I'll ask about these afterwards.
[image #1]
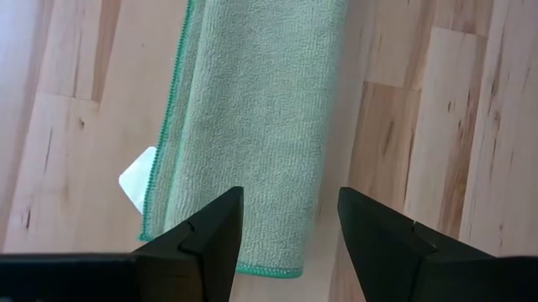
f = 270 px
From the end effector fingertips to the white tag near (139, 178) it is 122 millimetres.
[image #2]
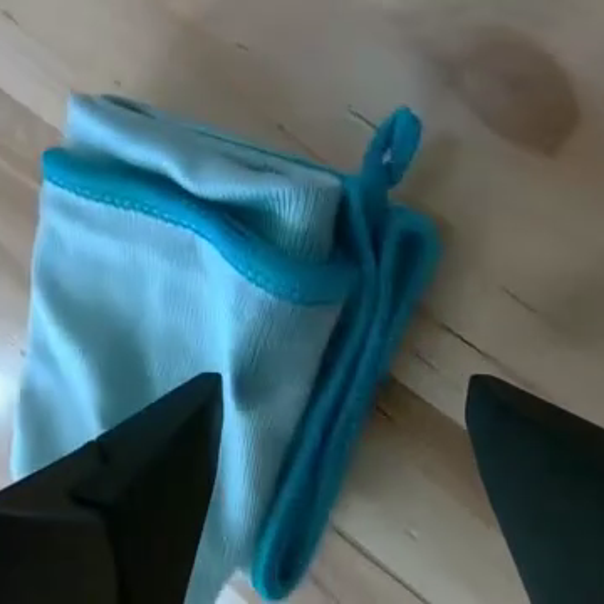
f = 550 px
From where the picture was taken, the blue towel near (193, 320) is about 123 millimetres away.
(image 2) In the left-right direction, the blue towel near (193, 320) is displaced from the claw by 36 millimetres to the left.
